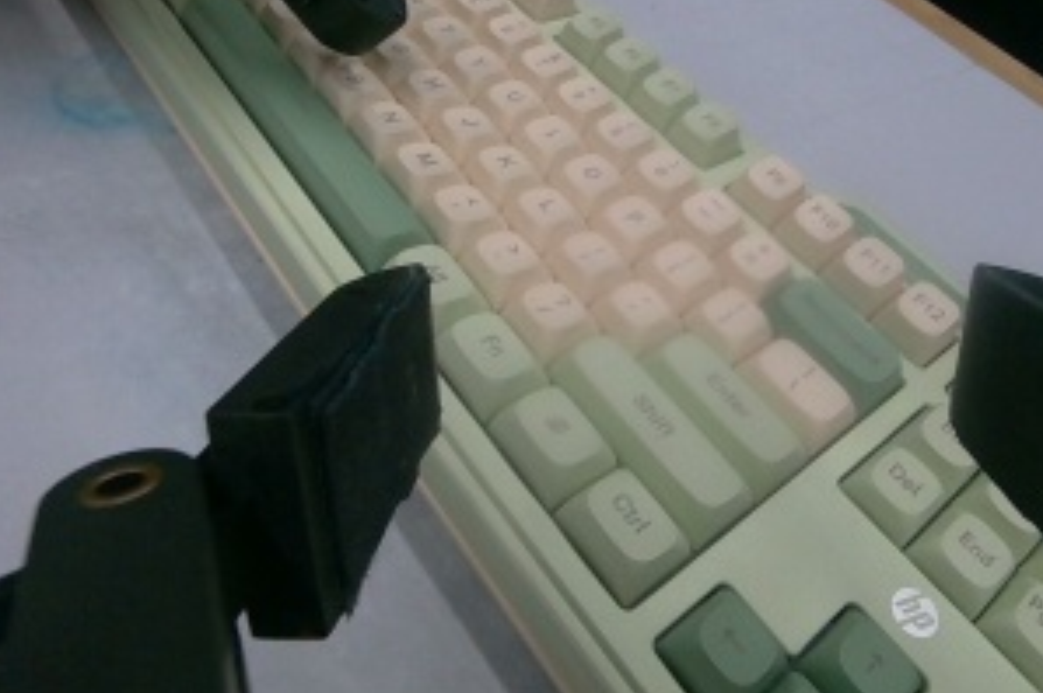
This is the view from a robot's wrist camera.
Q1. If the image were flipped vertically, which would be further left, the Ctrl key at (614,519) or the green space bar?
A1. the green space bar

Q2. For the Ctrl key at (614,519) to have a smaller x coordinate than the green space bar, which way must the x-axis increase across the image: left or right?
A2. left

